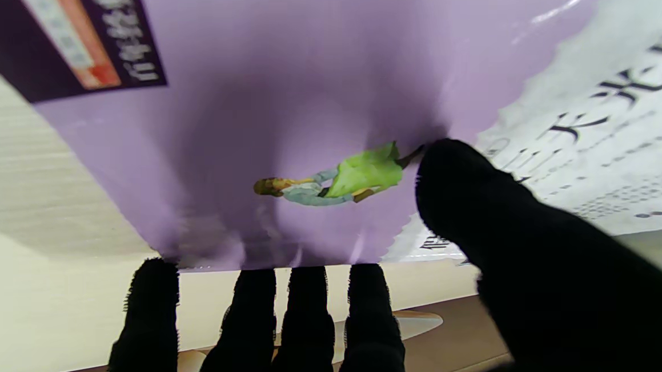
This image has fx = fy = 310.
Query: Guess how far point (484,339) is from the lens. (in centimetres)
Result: 52.7
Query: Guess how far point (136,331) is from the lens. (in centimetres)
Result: 9.6
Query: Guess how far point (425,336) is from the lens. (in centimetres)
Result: 53.0
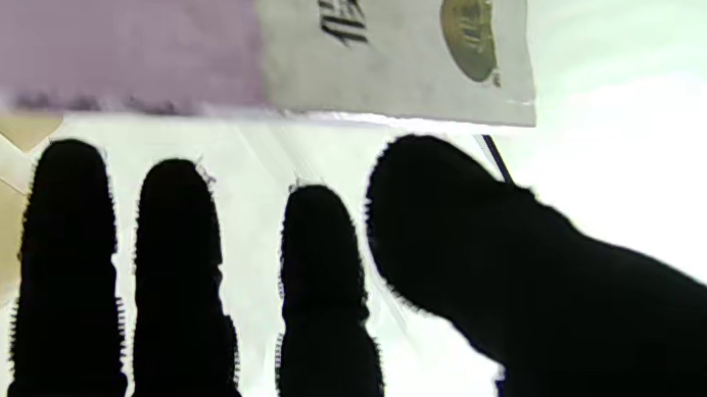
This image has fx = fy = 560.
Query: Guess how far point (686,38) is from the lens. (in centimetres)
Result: 120.6
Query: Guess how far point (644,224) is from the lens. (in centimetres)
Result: 142.8
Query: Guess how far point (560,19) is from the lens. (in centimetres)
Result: 130.2
